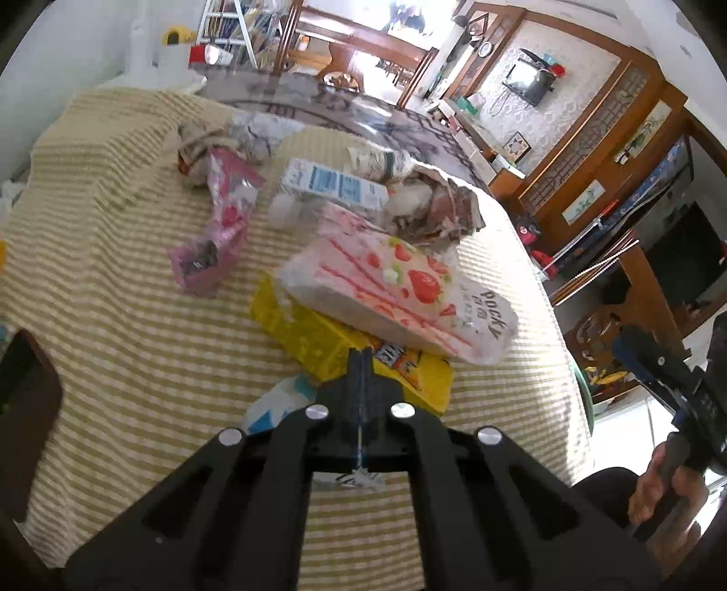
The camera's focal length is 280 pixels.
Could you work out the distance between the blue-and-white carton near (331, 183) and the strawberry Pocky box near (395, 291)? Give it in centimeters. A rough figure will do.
16 cm

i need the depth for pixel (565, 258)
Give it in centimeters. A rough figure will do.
186 cm

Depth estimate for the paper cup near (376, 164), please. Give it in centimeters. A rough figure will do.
31 cm

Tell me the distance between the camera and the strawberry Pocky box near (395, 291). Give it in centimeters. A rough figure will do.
15 cm

